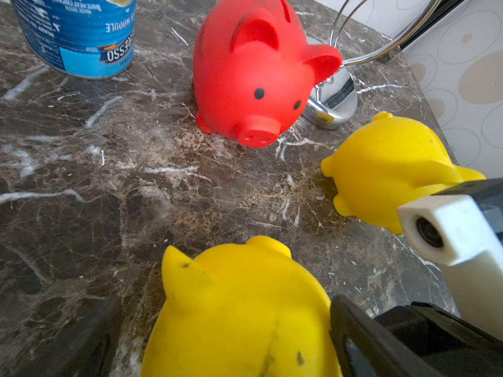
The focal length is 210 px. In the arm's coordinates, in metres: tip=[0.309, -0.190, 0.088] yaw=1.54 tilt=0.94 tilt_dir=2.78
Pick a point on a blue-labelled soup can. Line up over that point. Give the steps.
Blue-labelled soup can: at (79, 34)
Going straight down, the gripper lands at: (224, 307)
Offset right in the image ≈ -0.098 m
Offset up in the image ≈ 0.161 m
Image right, in the arm's axes = (cos(yaw), sin(yaw)) = (cos(1.54), sin(1.54)) = (0.031, 1.000)
Image up, in the arm's axes = (-sin(yaw), cos(yaw)) = (-1.000, 0.031)
Move = offset right · image right + offset up · image up = -0.098 · (0.031, 1.000) + 0.161 · (-1.000, 0.031) = (-0.164, -0.093) m
New position = tip + move = (0.309, -0.190) + (-0.164, -0.093) = (0.145, -0.283) m
Distance to move = √((-0.164)² + (-0.093)²) = 0.189 m
Lined up before the move (within 0.02 m)? 0.189 ≥ 0.02, so no
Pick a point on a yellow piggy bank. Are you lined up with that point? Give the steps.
Yellow piggy bank: at (389, 166)
Going straight down, the gripper lands at: (224, 307)
Offset right in the image ≈ 0.173 m
Offset up in the image ≈ 0.104 m
Image right, in the arm's axes = (cos(yaw), sin(yaw)) = (cos(1.54), sin(1.54)) = (0.031, 1.000)
Image up, in the arm's axes = (-sin(yaw), cos(yaw)) = (-1.000, 0.031)
Move = offset right · image right + offset up · image up = 0.173 · (0.031, 1.000) + 0.104 · (-1.000, 0.031) = (-0.099, 0.176) m
New position = tip + move = (0.309, -0.190) + (-0.099, 0.176) = (0.210, -0.014) m
Distance to move = √((-0.099)² + 0.176²) = 0.202 m
Lined up (within 0.02 m)? 0.202 ≥ 0.02, so no
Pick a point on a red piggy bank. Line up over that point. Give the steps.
Red piggy bank: at (259, 68)
Going straight down, the gripper lands at: (224, 307)
Offset right in the image ≈ 0.020 m
Offset up in the image ≈ 0.135 m
Image right, in the arm's axes = (cos(yaw), sin(yaw)) = (cos(1.54), sin(1.54)) = (0.031, 1.000)
Image up, in the arm's axes = (-sin(yaw), cos(yaw)) = (-1.000, 0.031)
Move = offset right · image right + offset up · image up = 0.020 · (0.031, 1.000) + 0.135 · (-1.000, 0.031) = (-0.134, 0.024) m
New position = tip + move = (0.309, -0.190) + (-0.134, 0.024) = (0.175, -0.166) m
Distance to move = √((-0.134)² + 0.024²) = 0.136 m
Lined up before the move (within 0.02 m)? 0.136 ≥ 0.02, so no
